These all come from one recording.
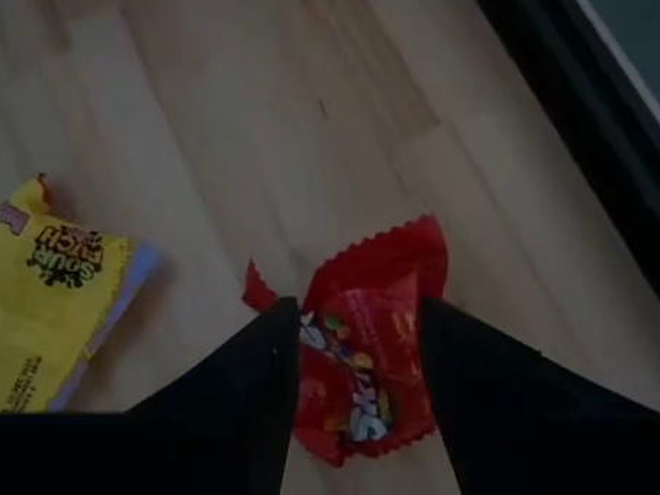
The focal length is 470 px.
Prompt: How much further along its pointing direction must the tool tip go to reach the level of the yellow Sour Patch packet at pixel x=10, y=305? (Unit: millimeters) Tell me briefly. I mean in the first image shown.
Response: About 40 millimeters along the axis.

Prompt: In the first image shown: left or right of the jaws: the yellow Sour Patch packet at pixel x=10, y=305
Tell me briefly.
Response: Left!

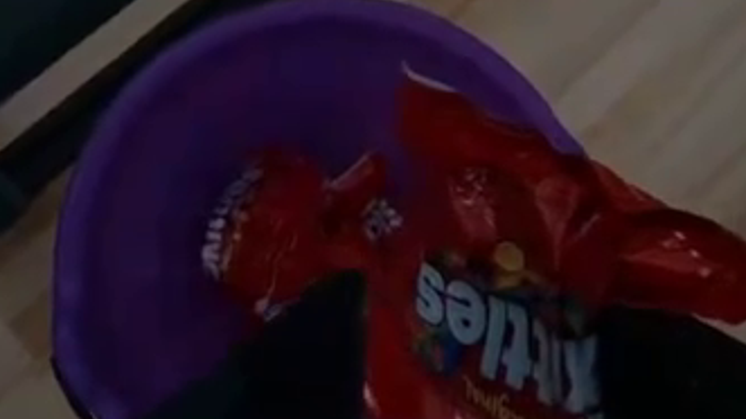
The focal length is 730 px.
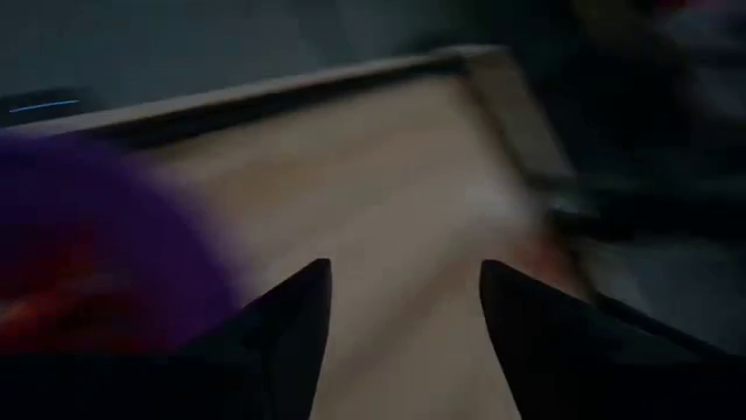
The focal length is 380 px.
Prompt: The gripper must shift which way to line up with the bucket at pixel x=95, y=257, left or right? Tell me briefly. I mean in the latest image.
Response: Easy: left.

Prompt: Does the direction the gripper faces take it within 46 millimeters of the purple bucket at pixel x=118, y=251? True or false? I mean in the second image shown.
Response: false

